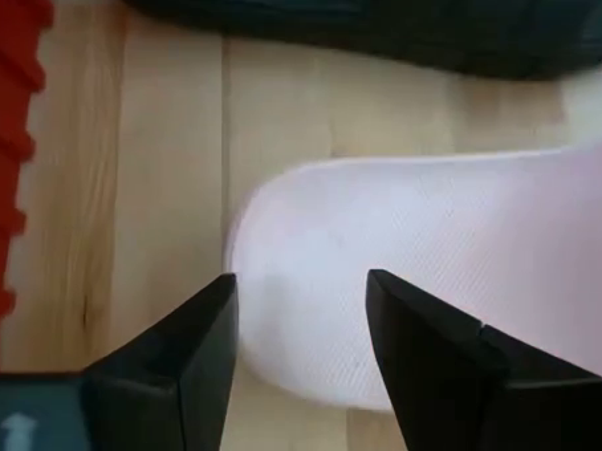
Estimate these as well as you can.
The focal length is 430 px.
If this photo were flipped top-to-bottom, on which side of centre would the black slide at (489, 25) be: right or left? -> right
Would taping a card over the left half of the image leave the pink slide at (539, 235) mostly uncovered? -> yes
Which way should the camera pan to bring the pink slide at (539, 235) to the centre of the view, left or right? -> right
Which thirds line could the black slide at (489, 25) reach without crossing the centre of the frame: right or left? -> right
